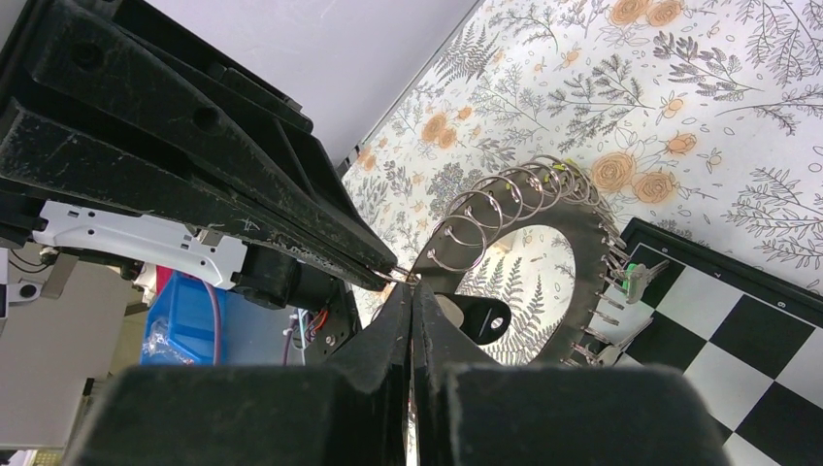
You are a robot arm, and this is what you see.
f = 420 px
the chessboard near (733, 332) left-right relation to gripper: right
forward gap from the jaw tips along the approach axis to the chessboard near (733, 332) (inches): 1.3
